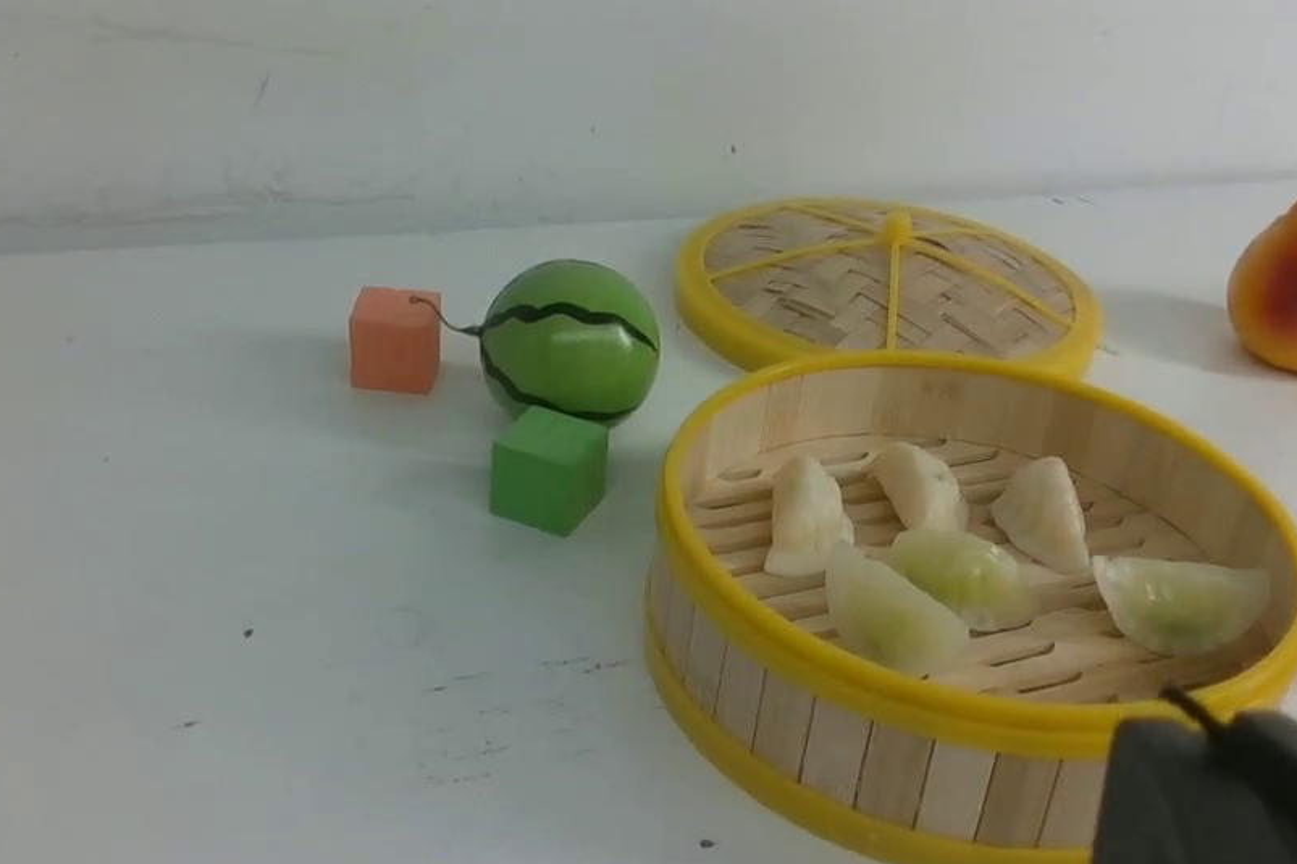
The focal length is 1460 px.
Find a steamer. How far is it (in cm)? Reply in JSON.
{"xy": [887, 764], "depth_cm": 43.3}
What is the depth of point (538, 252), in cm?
82.4
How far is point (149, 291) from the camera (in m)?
0.735
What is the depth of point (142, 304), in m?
0.724
